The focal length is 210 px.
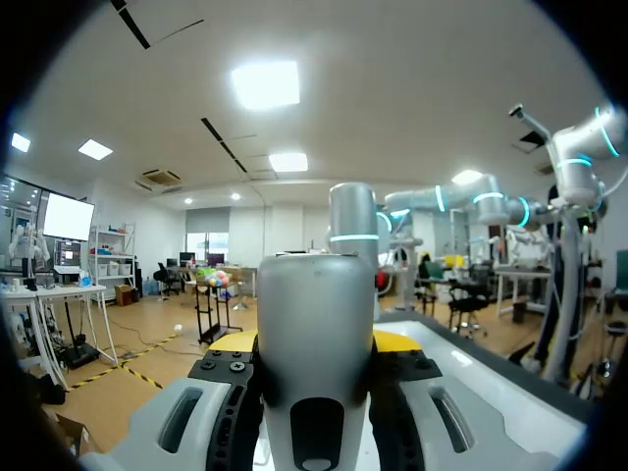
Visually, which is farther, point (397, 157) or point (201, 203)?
point (201, 203)

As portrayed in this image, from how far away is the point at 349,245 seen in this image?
0.395m

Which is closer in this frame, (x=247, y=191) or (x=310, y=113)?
(x=310, y=113)

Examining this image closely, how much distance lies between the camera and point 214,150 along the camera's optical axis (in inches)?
104.35

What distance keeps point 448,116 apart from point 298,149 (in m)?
2.203

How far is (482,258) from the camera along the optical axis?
3.872 metres

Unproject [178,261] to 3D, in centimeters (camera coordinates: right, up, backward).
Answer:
(-427.9, -57.1, -525.8)

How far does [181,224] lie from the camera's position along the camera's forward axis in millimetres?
5404

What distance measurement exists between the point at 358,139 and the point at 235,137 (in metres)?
1.708

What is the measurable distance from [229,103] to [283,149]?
128.4cm

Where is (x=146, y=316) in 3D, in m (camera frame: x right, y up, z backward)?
(-2.887, -1.237, -2.423)

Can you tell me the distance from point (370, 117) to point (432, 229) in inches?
163.08

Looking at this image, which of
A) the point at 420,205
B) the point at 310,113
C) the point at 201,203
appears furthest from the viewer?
the point at 201,203

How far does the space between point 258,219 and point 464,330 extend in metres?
5.171

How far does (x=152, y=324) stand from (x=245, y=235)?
11.566 feet

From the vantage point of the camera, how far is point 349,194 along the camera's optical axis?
0.399 meters

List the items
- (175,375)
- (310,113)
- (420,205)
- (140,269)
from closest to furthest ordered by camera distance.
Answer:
(420,205) < (175,375) < (310,113) < (140,269)

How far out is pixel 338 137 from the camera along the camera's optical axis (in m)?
2.625

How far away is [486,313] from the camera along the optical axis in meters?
2.550

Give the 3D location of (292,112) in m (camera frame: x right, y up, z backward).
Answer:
(-0.298, 1.491, -2.028)

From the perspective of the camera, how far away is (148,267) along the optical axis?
4.041m

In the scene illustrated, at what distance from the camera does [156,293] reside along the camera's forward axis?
4142 millimetres
